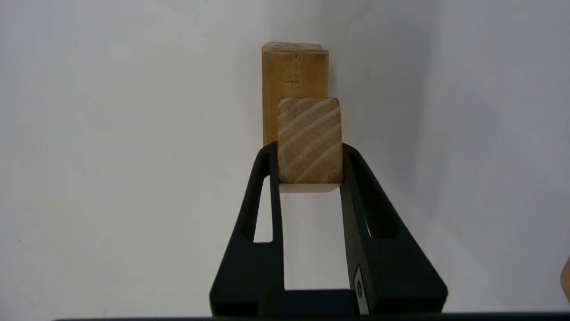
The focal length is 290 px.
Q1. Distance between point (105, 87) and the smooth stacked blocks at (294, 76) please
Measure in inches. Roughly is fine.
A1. 5

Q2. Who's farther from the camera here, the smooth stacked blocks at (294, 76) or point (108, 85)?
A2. point (108, 85)

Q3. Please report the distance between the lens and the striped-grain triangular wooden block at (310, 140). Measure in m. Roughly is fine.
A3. 0.11

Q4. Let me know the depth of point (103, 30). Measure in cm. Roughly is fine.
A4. 17

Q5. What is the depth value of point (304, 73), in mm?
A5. 126

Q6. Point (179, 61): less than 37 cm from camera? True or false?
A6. True

